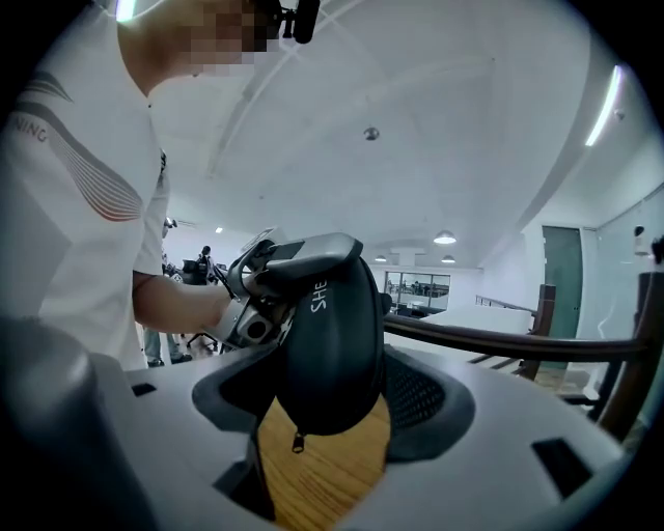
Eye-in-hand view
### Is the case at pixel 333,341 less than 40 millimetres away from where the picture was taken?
no

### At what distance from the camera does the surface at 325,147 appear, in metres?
It's roughly 2.445 metres from the lens.

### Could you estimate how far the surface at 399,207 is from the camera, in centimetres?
385.5 centimetres from the camera.

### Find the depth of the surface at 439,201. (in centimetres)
About 319.5 centimetres from the camera.

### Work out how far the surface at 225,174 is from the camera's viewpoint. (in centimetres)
The surface at 225,174 sits about 302.4 centimetres away.

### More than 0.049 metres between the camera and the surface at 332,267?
yes

